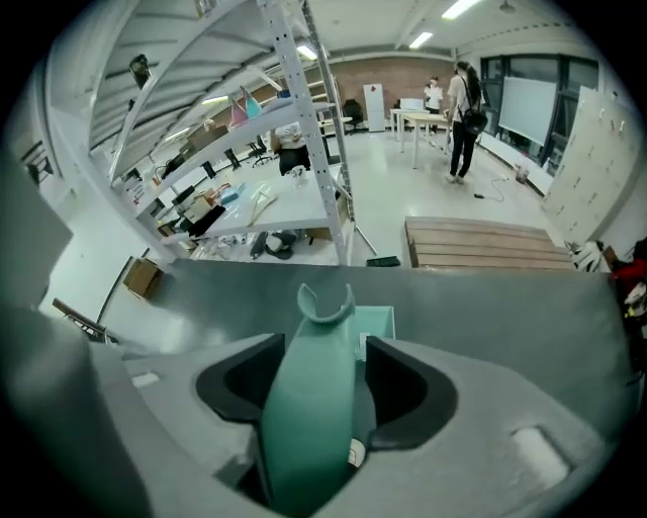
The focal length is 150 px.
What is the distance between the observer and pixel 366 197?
68.07 inches

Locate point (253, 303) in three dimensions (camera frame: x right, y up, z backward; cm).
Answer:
(-40.8, -24.9, -80.9)

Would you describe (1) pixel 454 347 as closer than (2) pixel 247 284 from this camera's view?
Yes

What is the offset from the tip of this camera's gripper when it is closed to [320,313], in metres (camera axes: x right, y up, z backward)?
(-0.012, -0.196, -0.580)

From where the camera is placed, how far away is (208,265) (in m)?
1.13

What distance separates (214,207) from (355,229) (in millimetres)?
1211

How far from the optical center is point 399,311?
2.016ft

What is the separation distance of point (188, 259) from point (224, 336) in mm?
1131

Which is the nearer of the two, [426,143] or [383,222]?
[383,222]

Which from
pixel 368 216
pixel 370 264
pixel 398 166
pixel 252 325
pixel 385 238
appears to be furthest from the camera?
pixel 398 166

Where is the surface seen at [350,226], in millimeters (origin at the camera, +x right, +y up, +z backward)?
(223, 293, -1321)

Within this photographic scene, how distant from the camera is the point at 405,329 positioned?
22.11 inches

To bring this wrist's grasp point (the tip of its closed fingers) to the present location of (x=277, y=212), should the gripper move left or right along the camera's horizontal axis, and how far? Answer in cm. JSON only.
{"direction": "left", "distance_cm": 23.9}

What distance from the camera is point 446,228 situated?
1066 mm

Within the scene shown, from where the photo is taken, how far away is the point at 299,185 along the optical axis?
892 mm

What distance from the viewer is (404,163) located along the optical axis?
6.989 feet

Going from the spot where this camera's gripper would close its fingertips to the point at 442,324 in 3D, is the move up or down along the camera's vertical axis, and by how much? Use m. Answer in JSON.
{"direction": "down", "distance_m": 0.223}

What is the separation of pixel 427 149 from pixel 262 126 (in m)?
3.65

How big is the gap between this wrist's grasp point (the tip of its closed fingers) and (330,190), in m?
0.51

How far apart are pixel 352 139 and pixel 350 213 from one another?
391.1 cm

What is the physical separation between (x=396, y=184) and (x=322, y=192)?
173.6 centimetres

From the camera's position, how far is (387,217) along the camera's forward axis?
1450mm

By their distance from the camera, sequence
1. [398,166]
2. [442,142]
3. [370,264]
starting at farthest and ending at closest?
1. [442,142]
2. [398,166]
3. [370,264]

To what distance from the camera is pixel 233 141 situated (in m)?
0.39

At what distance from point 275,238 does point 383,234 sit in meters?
0.94

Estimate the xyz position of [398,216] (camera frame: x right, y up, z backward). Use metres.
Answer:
(0.744, 0.437, -1.426)

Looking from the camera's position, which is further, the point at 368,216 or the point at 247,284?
the point at 368,216
